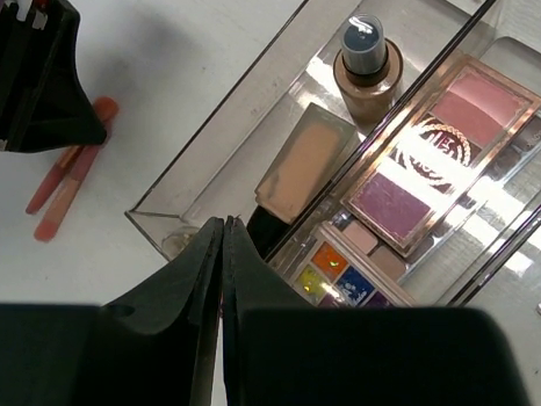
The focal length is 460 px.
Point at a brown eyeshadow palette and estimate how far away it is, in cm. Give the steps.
Position in the image: (477, 110)
Edges: (380, 234), (516, 84)
Apparent span = sqrt((516 - 380)**2 + (234 - 84)**2) = 202 px
Physical span ~ 10.3 cm
Depth = focal length * physical span / apparent span = 460 * 10.3 / 202 = 23.5 cm
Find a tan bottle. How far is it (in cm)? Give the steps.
Position in the image: (368, 66)
Edges: (334, 71), (402, 71)
Apparent span = 402 - 334 = 68 px
Physical span ~ 3.4 cm
Depth = focal length * physical span / apparent span = 460 * 3.4 / 68 = 23.0 cm
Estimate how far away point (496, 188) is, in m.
0.24
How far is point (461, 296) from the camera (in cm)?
20.6
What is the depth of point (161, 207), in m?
0.30
